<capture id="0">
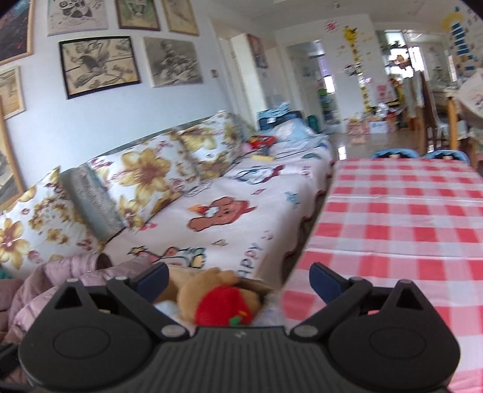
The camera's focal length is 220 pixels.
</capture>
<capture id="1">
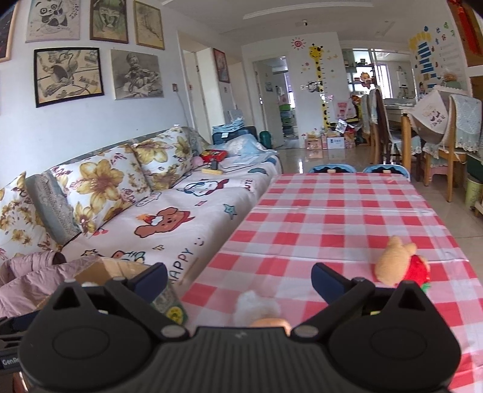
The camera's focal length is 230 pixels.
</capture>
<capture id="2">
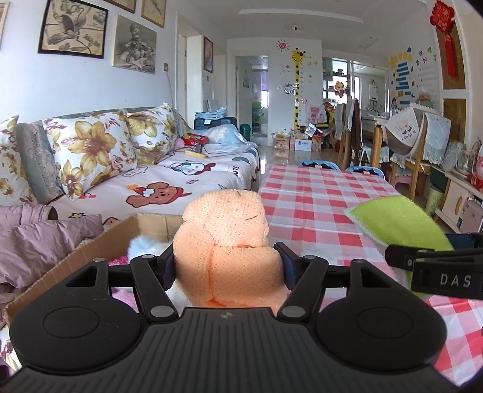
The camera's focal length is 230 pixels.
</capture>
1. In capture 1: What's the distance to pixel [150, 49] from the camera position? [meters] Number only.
1.5
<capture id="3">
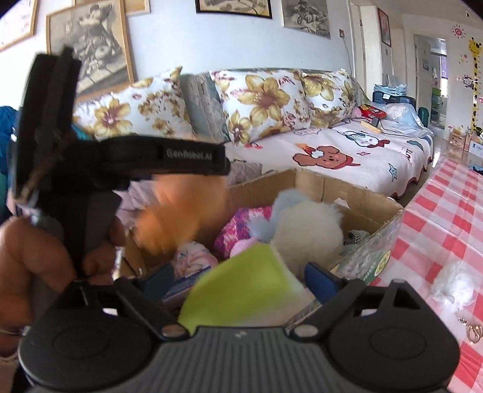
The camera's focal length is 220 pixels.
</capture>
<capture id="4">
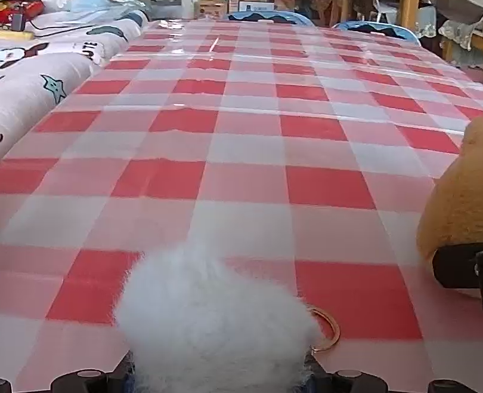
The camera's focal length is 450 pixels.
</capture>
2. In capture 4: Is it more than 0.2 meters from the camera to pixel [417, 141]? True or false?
true
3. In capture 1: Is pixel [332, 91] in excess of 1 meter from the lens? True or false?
true
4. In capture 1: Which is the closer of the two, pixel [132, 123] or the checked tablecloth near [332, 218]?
checked tablecloth near [332, 218]
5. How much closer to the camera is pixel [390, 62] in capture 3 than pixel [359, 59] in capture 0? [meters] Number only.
0.7
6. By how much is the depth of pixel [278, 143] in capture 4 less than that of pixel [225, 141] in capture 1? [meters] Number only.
1.5
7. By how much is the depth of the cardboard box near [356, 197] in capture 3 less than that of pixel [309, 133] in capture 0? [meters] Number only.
1.3
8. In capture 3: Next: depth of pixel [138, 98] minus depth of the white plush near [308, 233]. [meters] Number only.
0.4
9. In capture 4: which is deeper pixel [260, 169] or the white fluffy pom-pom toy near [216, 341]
pixel [260, 169]
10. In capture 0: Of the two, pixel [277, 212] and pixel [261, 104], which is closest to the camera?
pixel [277, 212]
